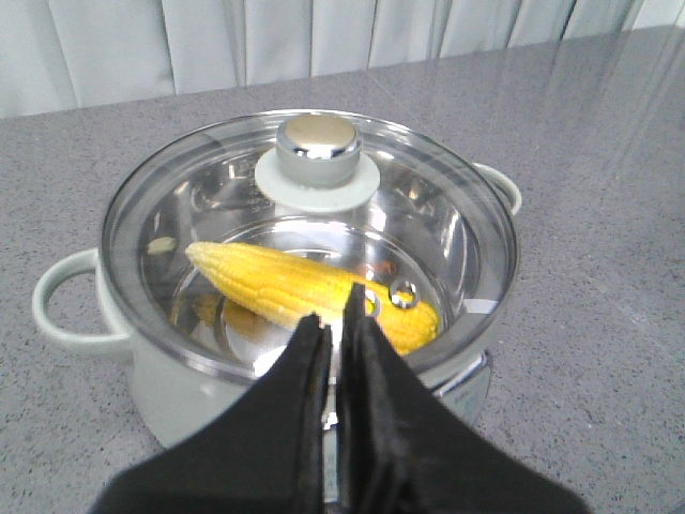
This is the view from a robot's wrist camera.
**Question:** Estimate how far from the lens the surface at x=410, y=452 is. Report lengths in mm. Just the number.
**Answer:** 67

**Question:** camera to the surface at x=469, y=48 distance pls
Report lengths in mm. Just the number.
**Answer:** 843

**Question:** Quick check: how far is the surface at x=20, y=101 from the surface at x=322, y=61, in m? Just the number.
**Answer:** 0.383

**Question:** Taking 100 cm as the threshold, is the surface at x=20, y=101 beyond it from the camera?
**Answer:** no

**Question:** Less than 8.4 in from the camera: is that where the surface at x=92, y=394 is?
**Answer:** no

